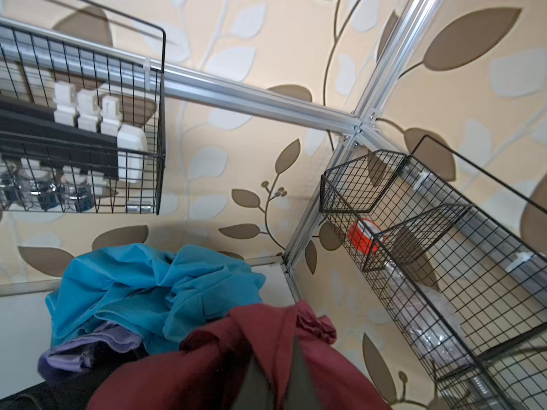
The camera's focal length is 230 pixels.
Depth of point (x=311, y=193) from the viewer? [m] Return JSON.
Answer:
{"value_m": 0.584}
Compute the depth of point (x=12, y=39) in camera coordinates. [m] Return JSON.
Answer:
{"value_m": 0.238}
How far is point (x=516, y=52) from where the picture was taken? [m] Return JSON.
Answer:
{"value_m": 0.278}
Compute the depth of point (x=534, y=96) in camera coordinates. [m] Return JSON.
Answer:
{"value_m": 0.264}
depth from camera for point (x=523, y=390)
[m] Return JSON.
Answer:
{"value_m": 0.260}
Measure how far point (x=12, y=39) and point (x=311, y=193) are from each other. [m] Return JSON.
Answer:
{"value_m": 0.522}
